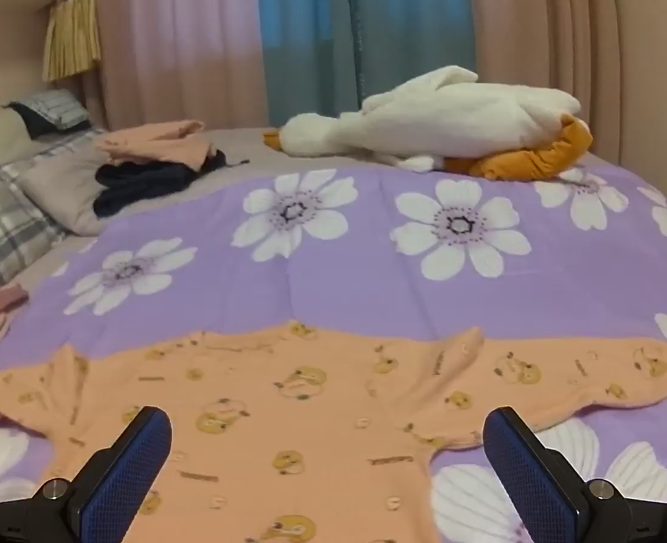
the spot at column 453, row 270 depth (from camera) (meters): 0.50
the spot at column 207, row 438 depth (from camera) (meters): 0.29
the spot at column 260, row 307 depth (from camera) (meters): 0.47
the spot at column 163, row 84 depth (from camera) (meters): 1.36
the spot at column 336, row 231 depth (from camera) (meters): 0.61
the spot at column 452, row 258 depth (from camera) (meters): 0.53
